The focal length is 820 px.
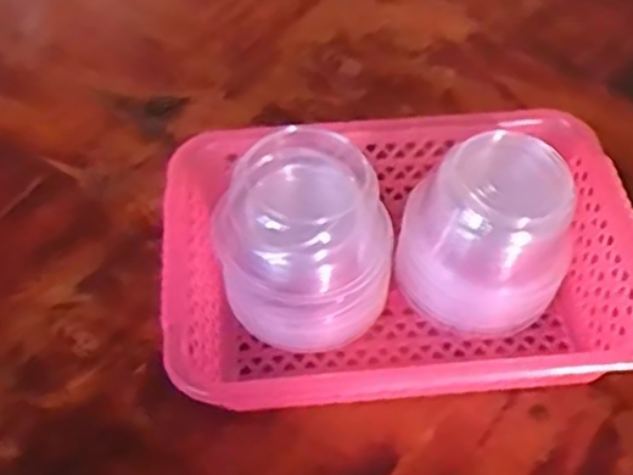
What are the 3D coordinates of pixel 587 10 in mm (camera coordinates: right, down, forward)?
(268, -224, 814)

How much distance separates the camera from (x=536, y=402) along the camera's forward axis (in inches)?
21.59

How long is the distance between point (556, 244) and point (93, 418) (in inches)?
13.07

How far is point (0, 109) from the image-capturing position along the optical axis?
742 mm

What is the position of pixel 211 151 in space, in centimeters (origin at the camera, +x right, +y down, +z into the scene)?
(-7.7, -6.3, 60.1)

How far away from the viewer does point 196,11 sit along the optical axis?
32.77 inches

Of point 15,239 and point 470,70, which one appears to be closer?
point 15,239

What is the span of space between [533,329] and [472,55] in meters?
0.314

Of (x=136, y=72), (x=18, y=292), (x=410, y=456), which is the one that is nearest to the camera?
(x=410, y=456)

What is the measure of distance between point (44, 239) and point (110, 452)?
193mm

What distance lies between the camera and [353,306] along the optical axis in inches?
21.37

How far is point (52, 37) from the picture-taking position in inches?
31.85

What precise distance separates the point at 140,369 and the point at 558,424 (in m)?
0.283

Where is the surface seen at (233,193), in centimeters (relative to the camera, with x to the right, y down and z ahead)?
(-5.6, -3.0, 55.3)

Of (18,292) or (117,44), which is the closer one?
(18,292)

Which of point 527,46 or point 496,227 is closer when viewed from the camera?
point 496,227

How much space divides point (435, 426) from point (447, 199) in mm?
150

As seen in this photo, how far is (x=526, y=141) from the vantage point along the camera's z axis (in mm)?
540

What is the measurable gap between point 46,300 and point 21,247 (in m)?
0.056

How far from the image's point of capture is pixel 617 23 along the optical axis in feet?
2.629

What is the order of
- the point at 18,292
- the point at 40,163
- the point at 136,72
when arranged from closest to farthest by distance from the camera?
the point at 18,292, the point at 40,163, the point at 136,72

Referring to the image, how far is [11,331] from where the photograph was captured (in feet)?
1.943

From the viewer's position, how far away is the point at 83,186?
2.218 feet
